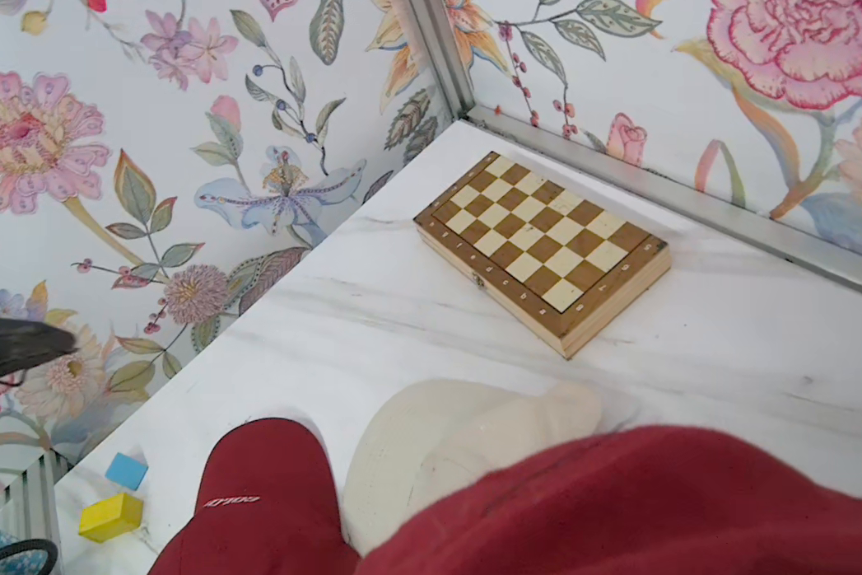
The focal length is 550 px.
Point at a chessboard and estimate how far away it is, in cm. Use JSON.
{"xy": [565, 263], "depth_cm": 49.4}
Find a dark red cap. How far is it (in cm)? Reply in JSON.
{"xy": [258, 558], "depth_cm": 42.0}
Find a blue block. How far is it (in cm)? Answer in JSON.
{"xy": [126, 472], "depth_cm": 64.6}
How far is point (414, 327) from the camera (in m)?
0.580
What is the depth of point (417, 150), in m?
0.812
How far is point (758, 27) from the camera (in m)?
0.391
